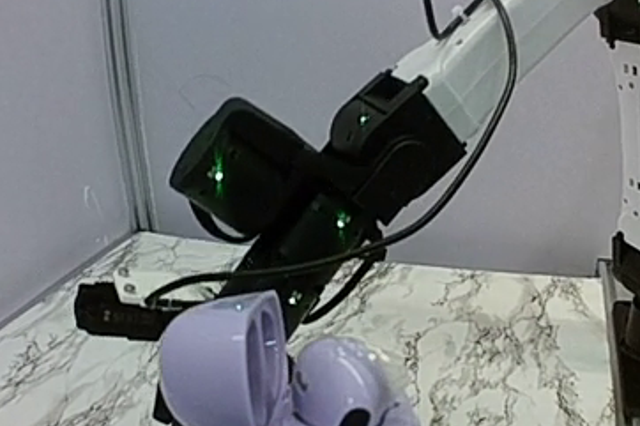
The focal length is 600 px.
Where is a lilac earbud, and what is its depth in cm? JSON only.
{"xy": [345, 398], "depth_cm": 7.6}
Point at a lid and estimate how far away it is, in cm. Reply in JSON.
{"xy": [223, 359], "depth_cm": 7.6}
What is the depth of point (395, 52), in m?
0.771
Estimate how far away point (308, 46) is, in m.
0.808
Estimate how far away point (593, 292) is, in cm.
68.2
